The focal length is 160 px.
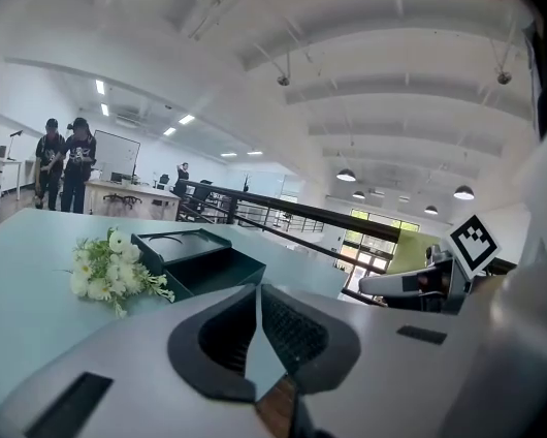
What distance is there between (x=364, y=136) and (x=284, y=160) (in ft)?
7.833

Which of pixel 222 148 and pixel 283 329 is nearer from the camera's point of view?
pixel 283 329

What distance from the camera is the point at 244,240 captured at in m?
0.795

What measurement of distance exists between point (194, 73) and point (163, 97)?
26.67 inches

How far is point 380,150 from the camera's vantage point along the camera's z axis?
4.090 m

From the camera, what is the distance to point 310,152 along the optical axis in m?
4.768

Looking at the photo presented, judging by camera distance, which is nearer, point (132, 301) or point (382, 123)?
point (132, 301)

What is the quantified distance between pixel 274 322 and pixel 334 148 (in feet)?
18.578

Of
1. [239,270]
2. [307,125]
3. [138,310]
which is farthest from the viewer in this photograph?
[307,125]

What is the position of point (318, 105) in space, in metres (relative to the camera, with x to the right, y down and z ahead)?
(1.167, -2.752, 3.281)

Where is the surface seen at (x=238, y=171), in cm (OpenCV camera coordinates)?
(-120.0, -165.7, 523.4)

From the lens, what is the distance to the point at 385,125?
3.227 meters

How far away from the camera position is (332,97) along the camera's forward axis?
9.459ft

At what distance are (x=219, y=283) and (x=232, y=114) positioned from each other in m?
3.083

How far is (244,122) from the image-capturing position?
273.9cm

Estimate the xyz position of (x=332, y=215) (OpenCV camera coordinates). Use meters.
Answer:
(0.329, -0.018, 0.849)

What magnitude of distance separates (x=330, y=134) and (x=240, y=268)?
4703 mm

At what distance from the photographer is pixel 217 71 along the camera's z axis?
1952mm

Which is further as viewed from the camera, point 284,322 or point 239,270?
point 239,270

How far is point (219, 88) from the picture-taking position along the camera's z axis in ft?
6.934

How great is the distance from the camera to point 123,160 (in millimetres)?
2445

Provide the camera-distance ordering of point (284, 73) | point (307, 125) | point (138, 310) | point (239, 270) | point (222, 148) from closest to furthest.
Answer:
point (138, 310), point (239, 270), point (284, 73), point (307, 125), point (222, 148)

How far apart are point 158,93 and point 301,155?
12.873ft
